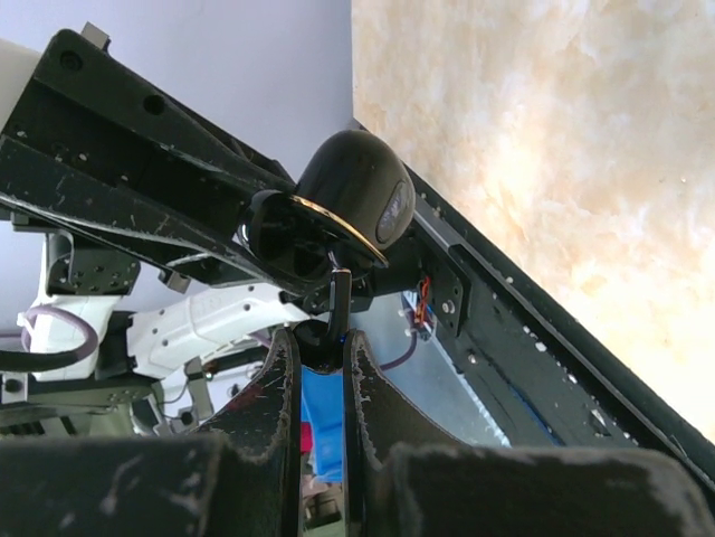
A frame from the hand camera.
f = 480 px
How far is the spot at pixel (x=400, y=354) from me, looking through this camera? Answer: 26.1 inches
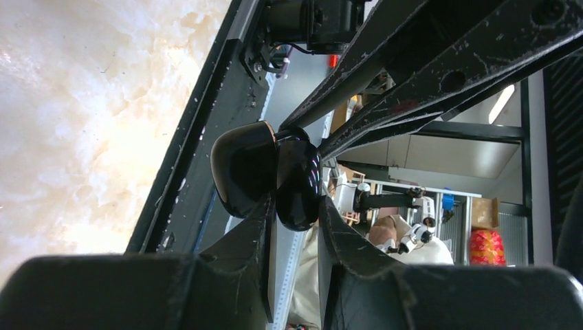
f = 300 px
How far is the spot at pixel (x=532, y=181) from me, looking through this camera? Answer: 148.0 inches
